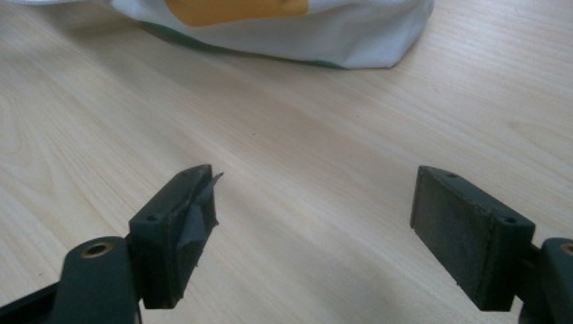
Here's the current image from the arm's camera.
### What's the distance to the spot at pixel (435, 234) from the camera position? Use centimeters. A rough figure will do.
9 cm

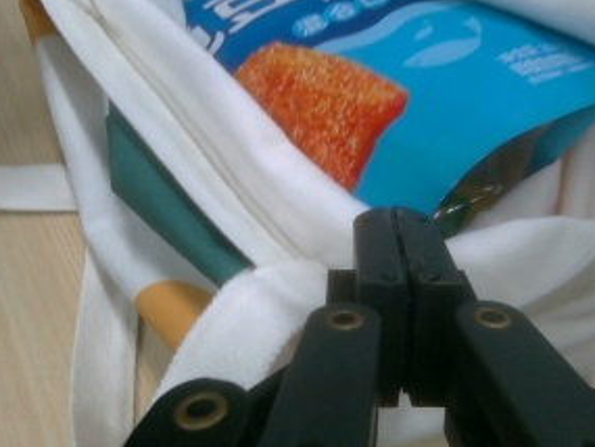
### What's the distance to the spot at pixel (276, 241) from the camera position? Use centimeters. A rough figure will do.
13 cm

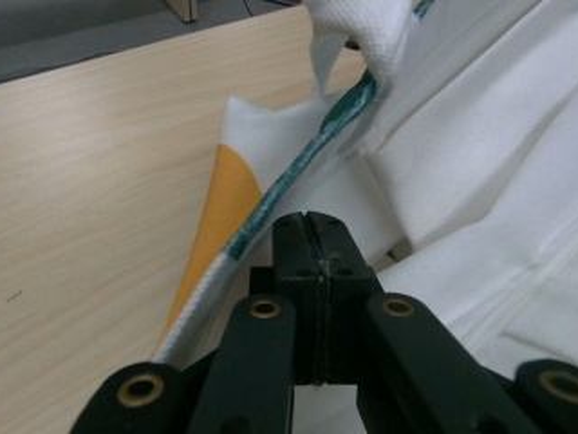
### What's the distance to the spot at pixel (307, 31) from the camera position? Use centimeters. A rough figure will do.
42 cm

